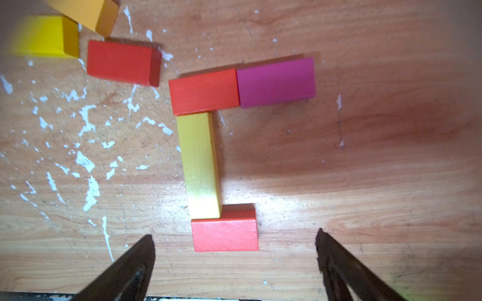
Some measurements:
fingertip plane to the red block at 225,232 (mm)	42
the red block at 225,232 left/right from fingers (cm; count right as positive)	-1.1
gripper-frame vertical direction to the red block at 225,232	down
